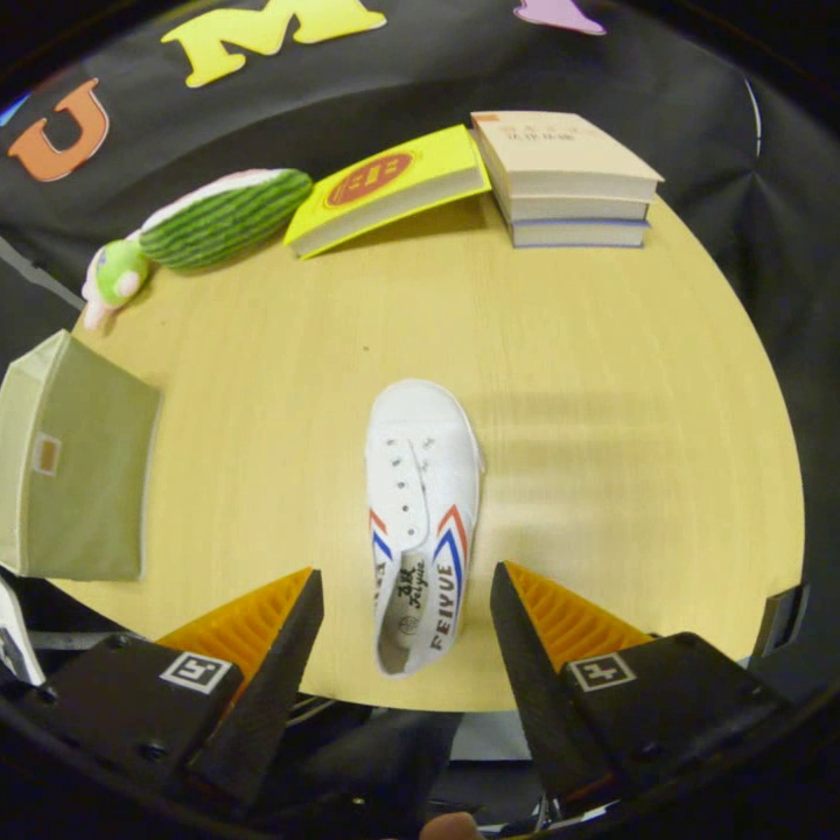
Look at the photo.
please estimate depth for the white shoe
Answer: 25 cm
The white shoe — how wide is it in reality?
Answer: 7 cm
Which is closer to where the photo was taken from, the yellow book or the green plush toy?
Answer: The yellow book
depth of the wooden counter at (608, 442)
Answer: 28 cm
